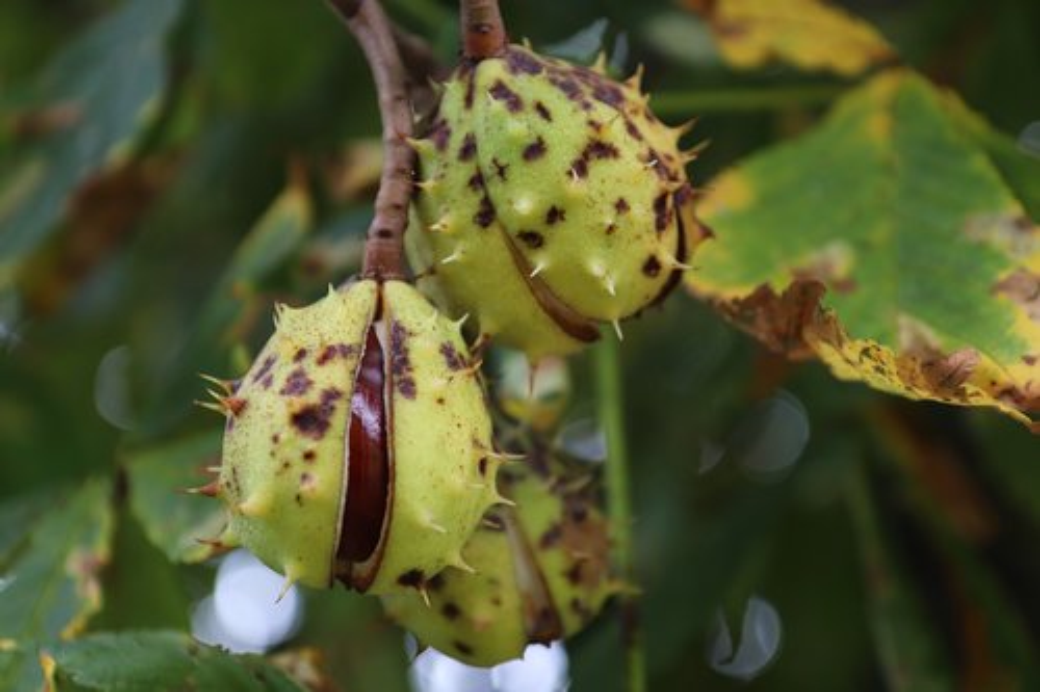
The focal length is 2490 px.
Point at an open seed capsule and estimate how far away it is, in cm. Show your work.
Position in the image: (358, 443)
Edges: (329, 584), (392, 281)
Size in pixels = sqrt((392 - 329)**2 + (584 - 281)**2) = 309 px
Physical size ~ 5.2 cm
Depth = focal length * physical size / size in pixels = 2490 * 5.2 / 309 = 41.9 cm
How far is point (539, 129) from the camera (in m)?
0.434
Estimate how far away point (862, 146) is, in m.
0.537
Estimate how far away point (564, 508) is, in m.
0.476
